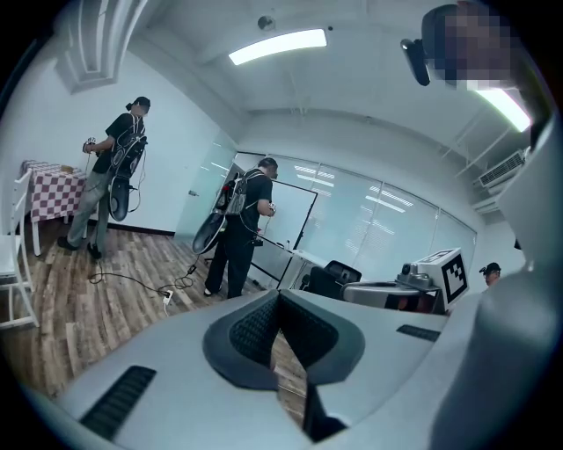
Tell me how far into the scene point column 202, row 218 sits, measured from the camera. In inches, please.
107.3in
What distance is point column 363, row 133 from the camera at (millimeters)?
1793mm
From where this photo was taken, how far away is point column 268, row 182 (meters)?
1.229m
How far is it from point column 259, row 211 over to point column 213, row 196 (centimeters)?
206.6cm
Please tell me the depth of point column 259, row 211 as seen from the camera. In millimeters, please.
1225mm
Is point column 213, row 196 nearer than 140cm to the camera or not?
No
